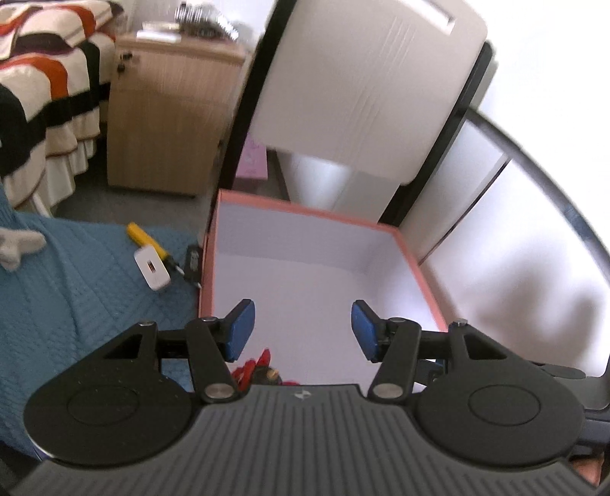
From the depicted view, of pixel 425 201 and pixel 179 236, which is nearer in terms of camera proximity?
pixel 179 236

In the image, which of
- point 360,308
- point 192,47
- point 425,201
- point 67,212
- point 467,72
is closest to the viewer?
point 360,308

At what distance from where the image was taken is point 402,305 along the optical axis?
428 mm

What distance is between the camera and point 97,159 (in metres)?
0.926

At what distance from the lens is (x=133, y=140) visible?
30.66 inches

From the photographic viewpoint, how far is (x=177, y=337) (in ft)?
0.286

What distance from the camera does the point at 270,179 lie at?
1299 millimetres

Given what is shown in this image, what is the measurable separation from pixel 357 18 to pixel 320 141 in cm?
18.1

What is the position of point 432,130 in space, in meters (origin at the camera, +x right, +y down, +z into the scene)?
(0.205, -0.174, 0.407)

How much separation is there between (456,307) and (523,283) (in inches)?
4.94

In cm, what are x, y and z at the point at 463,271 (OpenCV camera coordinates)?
(25.0, 5.4, 40.2)

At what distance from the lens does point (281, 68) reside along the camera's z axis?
0.300 metres

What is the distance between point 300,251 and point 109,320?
0.307m

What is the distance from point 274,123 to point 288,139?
0.106 ft

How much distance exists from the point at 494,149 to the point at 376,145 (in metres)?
0.190

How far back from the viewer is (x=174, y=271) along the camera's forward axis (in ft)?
1.200

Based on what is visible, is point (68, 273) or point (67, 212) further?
point (67, 212)

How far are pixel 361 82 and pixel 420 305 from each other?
0.325m

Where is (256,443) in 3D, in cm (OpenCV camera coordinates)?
(-0.9, 3.9, 4.3)

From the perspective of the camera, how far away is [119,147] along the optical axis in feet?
2.550

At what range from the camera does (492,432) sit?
0.039 m

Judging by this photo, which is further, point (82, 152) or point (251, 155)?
point (251, 155)

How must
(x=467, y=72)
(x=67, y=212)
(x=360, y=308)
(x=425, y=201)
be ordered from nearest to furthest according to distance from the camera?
(x=360, y=308) → (x=467, y=72) → (x=425, y=201) → (x=67, y=212)
